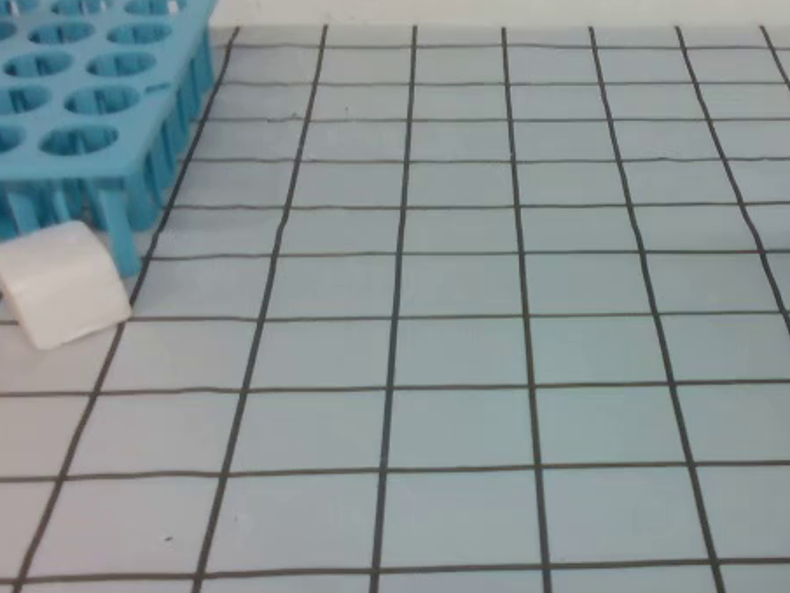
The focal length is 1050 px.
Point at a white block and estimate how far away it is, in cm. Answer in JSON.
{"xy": [60, 282], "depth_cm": 36.0}
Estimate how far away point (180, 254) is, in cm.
41.7
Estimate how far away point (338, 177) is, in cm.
46.6
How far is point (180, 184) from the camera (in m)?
0.46
